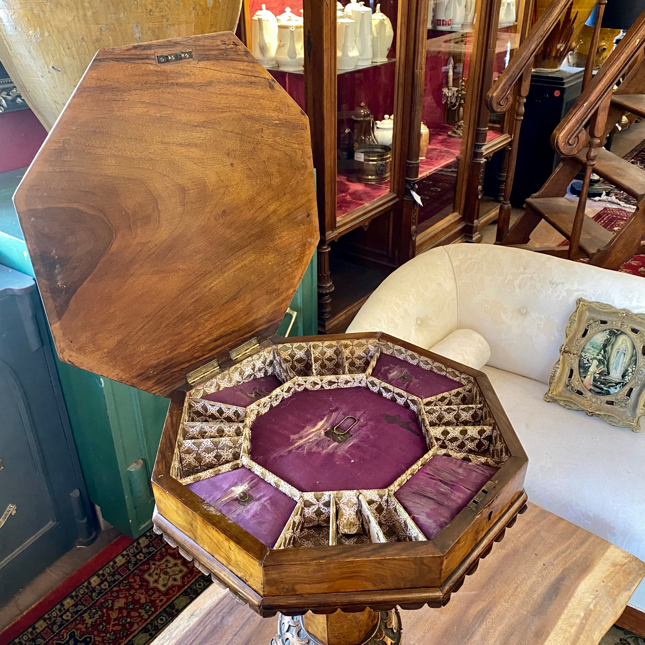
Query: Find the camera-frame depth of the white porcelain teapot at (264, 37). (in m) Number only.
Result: 2.895
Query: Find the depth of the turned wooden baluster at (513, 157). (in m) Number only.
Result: 4.123
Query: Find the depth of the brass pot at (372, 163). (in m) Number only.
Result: 3.319
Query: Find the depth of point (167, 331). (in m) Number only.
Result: 1.847
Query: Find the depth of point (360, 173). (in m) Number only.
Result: 3.295
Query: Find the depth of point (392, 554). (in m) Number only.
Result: 1.677
